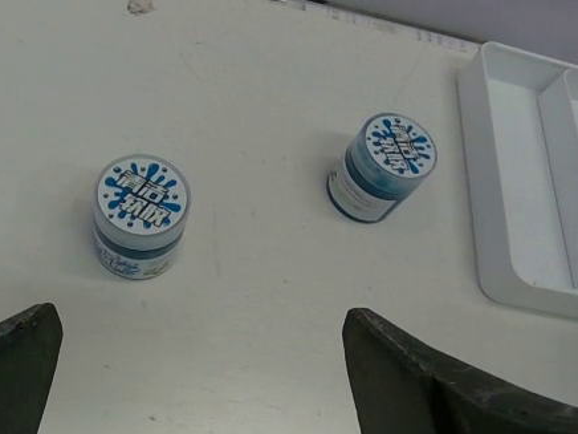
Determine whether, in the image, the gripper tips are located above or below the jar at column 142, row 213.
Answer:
below
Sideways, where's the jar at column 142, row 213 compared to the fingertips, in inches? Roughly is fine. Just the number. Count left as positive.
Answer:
+2
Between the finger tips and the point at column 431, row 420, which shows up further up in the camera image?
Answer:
the finger tips
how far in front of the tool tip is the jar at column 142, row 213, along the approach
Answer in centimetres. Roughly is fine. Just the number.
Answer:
15
